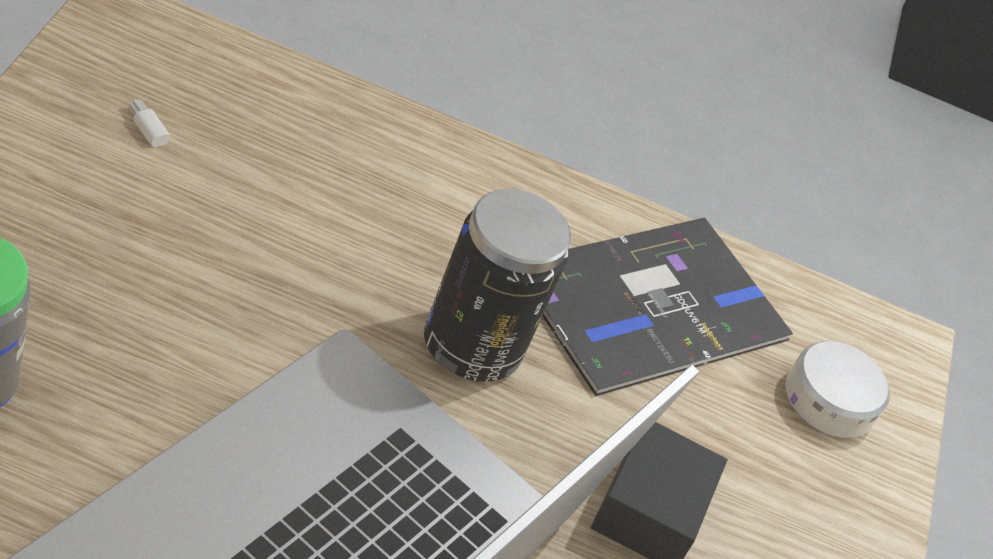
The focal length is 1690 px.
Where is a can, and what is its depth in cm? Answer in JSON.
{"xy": [837, 389], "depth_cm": 142.5}
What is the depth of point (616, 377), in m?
1.400
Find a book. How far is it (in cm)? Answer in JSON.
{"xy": [657, 306], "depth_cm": 147.0}
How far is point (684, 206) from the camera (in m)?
2.528
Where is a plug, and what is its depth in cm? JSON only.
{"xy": [149, 123], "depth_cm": 144.0}
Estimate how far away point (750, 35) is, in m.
2.877
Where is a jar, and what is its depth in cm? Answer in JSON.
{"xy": [497, 284], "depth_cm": 127.8}
